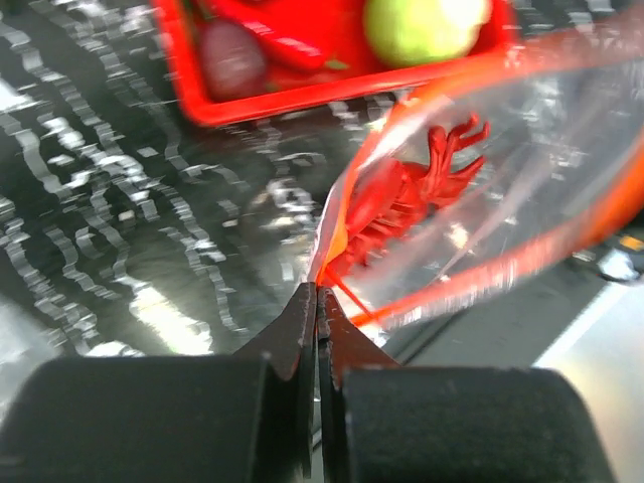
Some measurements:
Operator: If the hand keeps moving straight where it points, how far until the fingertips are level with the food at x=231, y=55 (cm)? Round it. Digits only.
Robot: 22
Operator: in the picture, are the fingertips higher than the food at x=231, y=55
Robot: no
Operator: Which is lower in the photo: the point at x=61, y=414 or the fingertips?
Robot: the point at x=61, y=414
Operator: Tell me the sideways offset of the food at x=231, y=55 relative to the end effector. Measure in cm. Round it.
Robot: 7 to the left
